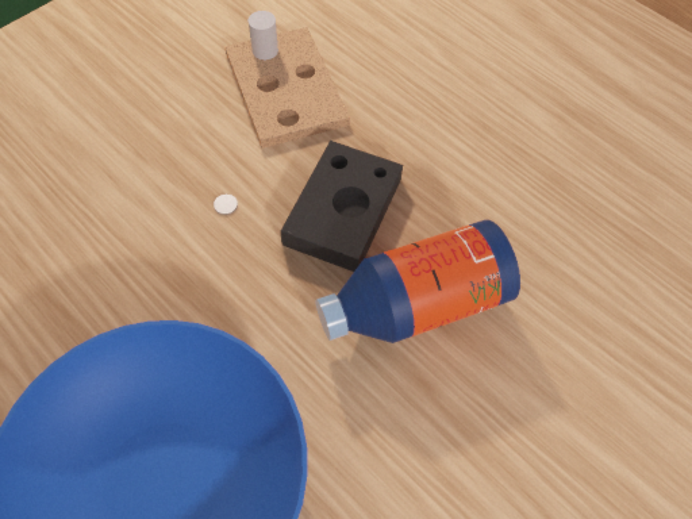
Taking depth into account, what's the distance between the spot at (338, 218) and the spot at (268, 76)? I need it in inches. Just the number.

6.8

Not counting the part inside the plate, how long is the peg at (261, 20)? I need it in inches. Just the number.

1.4

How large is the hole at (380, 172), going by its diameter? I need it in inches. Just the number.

0.4

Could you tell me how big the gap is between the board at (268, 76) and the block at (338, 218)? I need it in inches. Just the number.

1.0

